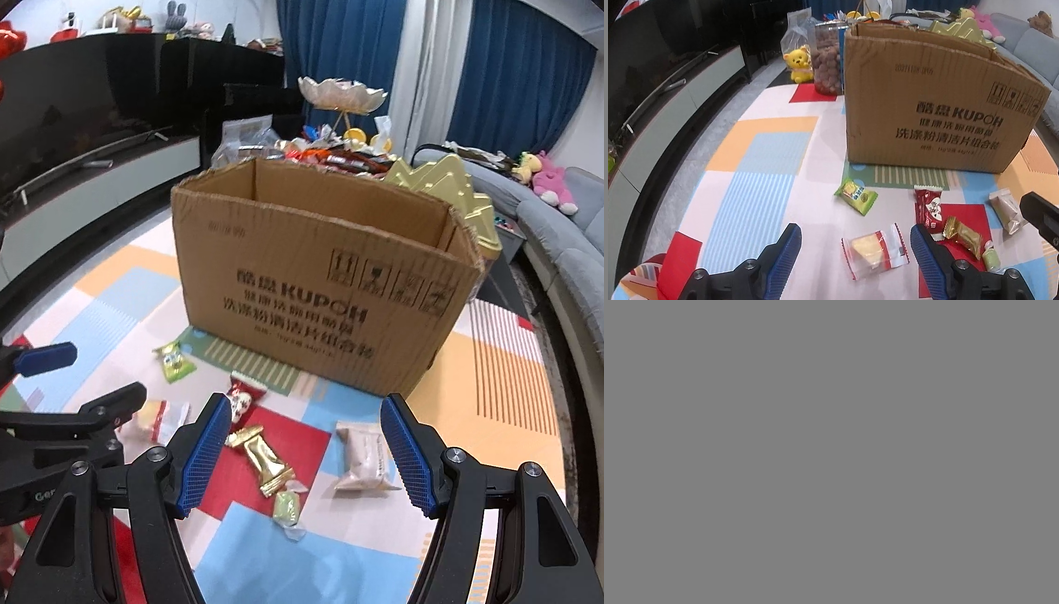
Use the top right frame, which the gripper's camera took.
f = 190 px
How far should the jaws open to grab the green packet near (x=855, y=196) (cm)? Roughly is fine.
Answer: roughly 2 cm
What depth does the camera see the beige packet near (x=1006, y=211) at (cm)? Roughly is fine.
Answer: roughly 17 cm
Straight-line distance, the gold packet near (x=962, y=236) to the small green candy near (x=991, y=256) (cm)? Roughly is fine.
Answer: roughly 5 cm
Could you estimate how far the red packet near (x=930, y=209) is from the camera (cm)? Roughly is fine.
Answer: roughly 18 cm
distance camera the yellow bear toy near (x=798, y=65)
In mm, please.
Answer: roughly 363 mm
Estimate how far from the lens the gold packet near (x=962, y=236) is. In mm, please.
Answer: roughly 165 mm
